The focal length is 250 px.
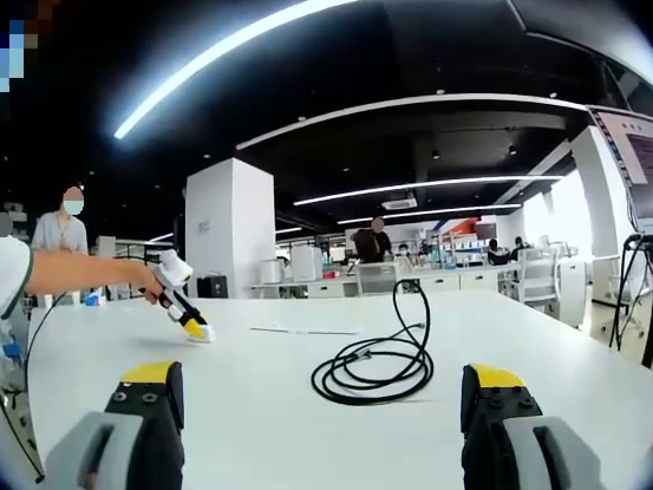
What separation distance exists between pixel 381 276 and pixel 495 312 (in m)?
1.812

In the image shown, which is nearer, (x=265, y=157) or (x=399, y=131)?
(x=399, y=131)

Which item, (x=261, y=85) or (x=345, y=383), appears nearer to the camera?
(x=345, y=383)

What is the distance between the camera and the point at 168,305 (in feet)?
1.462

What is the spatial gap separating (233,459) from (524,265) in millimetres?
2531

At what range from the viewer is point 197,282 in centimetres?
291.4

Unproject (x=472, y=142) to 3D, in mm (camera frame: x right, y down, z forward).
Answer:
(2402, -1729, 3339)

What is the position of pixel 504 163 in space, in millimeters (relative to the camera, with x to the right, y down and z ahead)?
(3590, -1708, 3890)

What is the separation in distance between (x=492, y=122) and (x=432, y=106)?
1078 millimetres

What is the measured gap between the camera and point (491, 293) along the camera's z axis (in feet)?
2.529

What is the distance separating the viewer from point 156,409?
6.1cm

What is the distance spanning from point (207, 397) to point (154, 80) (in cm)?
278.2

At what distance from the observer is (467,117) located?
2747mm

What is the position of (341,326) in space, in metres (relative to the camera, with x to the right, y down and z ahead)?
(0.038, 0.197, 0.581)

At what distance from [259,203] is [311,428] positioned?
3.771 m

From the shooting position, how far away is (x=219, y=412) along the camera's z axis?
206mm

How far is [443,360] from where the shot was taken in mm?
302

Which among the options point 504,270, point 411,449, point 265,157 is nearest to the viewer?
point 411,449

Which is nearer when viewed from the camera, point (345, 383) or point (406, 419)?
point (406, 419)

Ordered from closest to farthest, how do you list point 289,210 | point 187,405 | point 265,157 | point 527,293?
point 187,405
point 527,293
point 265,157
point 289,210

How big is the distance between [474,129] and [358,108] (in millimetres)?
1902

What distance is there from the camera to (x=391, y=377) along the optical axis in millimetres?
280

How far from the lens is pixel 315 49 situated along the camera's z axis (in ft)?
5.926
